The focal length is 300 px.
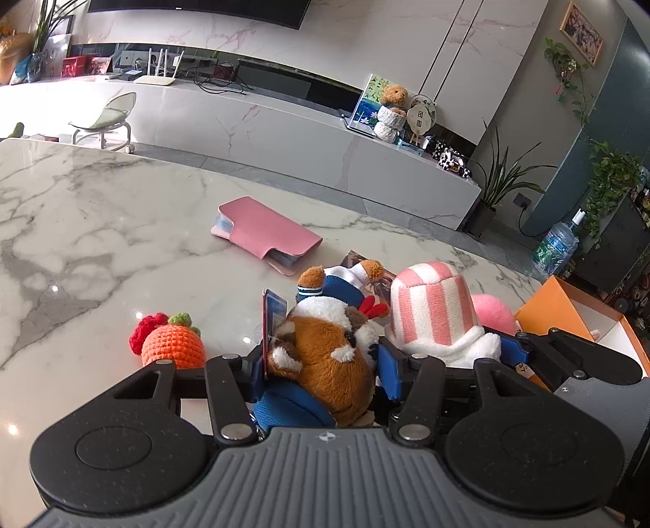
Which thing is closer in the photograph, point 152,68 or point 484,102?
point 152,68

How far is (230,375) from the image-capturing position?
87 millimetres

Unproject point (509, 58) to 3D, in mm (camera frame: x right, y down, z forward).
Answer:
(1022, -1192, 1146)

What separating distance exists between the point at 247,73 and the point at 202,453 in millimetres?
1621

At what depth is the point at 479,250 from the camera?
1.571m

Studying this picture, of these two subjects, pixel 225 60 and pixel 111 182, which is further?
pixel 225 60

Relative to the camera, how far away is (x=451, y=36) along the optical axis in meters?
1.108

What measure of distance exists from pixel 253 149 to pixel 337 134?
383 millimetres

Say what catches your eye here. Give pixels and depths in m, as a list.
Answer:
- pink case (264,236): 0.280 m
- orange box (569,313): 0.220 m
- brown dog (325,353): 0.118 m
- counter (102,228): 0.236 m

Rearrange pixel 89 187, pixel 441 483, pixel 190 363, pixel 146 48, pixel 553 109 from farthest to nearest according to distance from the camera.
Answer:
1. pixel 553 109
2. pixel 146 48
3. pixel 89 187
4. pixel 190 363
5. pixel 441 483

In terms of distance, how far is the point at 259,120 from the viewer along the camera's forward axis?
3.870 feet

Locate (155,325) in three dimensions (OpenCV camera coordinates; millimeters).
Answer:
(-105, 33, 164)

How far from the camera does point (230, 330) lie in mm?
218

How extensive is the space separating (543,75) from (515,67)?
10.21 inches

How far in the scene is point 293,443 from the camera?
5.8 centimetres

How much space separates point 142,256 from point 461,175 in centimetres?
158.2

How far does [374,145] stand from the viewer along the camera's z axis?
4.227 ft

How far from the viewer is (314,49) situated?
117.5 centimetres
